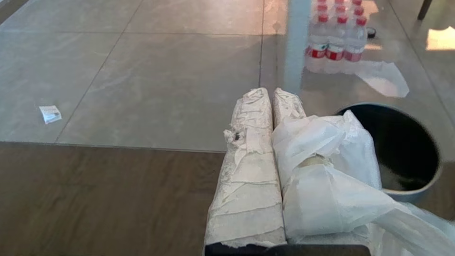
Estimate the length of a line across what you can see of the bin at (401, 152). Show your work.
True size ≈ 19.5 cm
Endpoints: (369, 103), (426, 190)
Size in the image = sqrt((426 - 369)^2 + (190 - 103)^2) = 104 px
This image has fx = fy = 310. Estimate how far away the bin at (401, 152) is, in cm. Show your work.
Depth = focal length * true size / size in the image = 310 * 19.5 / 104 = 58.1 cm
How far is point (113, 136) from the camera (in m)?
0.972
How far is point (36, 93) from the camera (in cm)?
111.9
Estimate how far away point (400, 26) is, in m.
1.401
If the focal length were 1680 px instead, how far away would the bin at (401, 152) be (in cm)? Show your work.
Depth = focal length * true size / size in the image = 1680 * 19.5 / 104 = 315.0 cm
